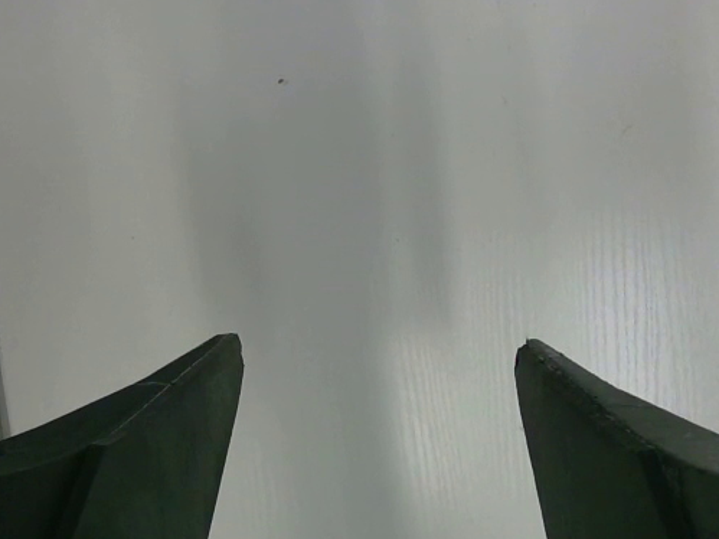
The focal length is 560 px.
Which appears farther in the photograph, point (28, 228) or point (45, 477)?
point (28, 228)

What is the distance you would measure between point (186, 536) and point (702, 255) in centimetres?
31.2

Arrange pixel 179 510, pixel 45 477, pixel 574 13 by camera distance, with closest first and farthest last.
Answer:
1. pixel 45 477
2. pixel 179 510
3. pixel 574 13

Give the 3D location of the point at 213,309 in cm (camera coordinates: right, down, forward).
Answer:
(-8.2, 2.2, 31.9)

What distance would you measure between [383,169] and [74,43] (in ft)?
0.606

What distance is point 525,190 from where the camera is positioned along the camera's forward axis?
0.314 metres

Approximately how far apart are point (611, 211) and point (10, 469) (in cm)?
31.3

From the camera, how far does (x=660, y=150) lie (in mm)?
311

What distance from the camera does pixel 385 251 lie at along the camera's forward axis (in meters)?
0.316

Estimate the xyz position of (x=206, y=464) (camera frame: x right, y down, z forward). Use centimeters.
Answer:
(-3.3, 4.2, 12.1)

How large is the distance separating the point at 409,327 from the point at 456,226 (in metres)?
0.062

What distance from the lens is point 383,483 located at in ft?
1.054

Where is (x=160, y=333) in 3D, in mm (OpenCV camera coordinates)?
(-113, 36, 320)

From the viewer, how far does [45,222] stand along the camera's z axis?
0.318 meters

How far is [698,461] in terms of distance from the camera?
0.230ft

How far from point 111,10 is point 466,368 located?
0.918ft

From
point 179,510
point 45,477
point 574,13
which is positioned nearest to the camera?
point 45,477

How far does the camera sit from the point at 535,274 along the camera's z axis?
12.41 inches

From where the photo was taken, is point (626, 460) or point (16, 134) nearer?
point (626, 460)

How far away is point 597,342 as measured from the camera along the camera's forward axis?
0.316 m

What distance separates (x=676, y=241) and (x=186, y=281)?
278mm

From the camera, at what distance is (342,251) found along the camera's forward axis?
0.316 metres

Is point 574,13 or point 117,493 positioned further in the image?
point 574,13
